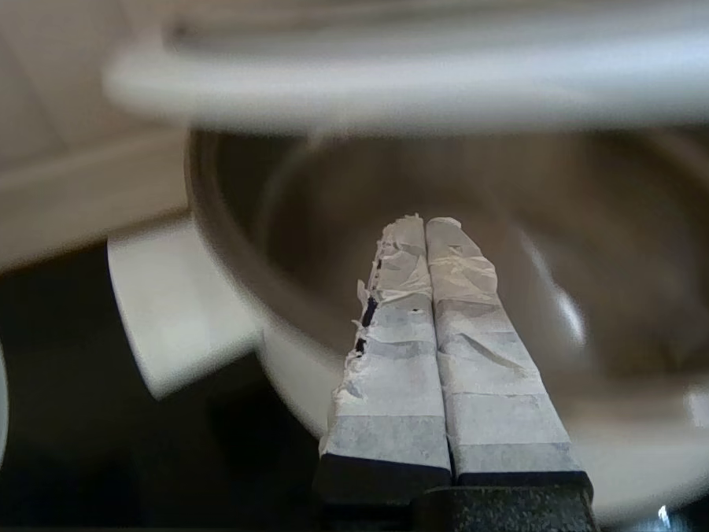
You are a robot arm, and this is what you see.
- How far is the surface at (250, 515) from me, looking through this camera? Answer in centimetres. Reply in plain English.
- The camera is separated from the surface at (250, 515) by 24 cm.
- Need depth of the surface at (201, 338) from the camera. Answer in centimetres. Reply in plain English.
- The z-distance from the camera to the surface at (201, 338) is 21 cm.
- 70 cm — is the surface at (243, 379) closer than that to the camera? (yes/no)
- Yes.
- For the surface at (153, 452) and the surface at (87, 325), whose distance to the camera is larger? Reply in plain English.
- Between the surface at (153, 452) and the surface at (87, 325), the one lying at greater depth is the surface at (87, 325).
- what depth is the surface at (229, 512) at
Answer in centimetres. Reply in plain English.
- From where the picture was taken, the surface at (229, 512) is about 24 cm away.
